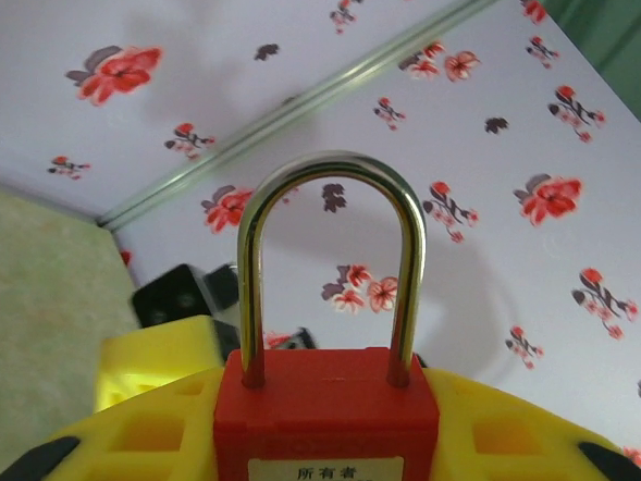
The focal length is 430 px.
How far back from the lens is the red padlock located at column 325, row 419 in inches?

2.7 inches

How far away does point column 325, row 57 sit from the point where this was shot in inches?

29.5 inches

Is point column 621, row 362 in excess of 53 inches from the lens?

No

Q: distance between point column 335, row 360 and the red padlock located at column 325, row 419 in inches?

0.6 inches

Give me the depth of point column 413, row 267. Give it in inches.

2.9 inches

